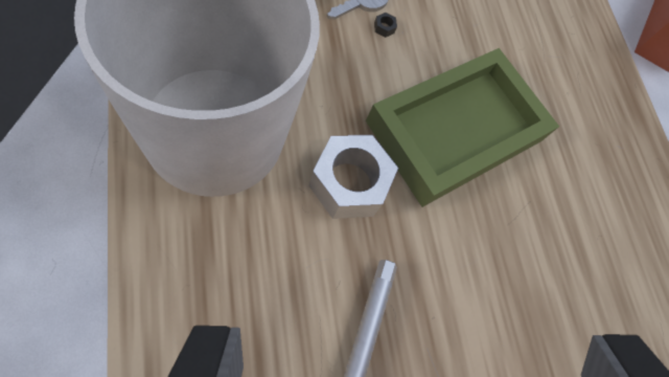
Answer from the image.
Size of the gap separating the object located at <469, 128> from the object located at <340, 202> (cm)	1.0
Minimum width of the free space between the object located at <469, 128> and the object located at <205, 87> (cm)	4.6
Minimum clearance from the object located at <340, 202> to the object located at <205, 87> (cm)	1.9
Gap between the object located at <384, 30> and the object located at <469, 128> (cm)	4.5
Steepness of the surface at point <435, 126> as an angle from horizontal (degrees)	0
